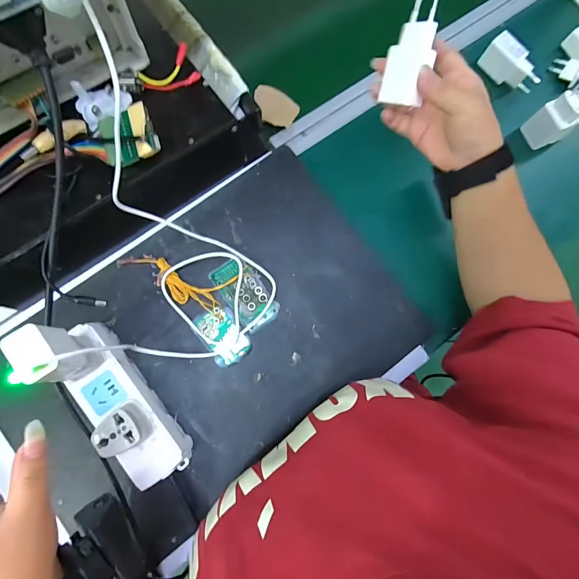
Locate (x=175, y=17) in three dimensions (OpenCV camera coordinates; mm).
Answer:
(-135, -323, 402)

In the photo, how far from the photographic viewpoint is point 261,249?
0.399 meters

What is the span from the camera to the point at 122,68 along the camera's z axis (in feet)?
1.028

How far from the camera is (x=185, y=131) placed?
0.320 meters

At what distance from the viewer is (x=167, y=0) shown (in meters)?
0.400

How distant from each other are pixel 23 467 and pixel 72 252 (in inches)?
8.47

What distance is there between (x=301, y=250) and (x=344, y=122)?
17.5 cm

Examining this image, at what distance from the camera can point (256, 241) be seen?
0.399 metres

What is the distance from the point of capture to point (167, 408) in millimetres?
356

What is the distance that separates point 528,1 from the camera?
50.6cm

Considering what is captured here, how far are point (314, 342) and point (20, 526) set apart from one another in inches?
11.06

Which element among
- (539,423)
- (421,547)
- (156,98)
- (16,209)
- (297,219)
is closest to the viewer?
(421,547)

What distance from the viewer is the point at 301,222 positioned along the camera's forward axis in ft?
1.322

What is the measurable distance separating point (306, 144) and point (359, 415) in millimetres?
339

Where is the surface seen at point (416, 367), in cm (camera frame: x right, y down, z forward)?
(14.7, 9.1, 38.7)

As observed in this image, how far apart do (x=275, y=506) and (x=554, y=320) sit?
27.8cm

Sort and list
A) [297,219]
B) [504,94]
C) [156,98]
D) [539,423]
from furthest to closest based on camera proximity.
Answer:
1. [504,94]
2. [297,219]
3. [156,98]
4. [539,423]

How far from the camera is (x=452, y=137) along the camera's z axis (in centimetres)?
33.2

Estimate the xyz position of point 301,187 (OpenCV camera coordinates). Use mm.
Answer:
(14, -124, 408)

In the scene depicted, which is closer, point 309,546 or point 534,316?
point 309,546

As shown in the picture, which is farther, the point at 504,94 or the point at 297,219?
the point at 504,94

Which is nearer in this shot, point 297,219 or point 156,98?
point 156,98

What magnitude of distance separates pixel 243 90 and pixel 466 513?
431mm
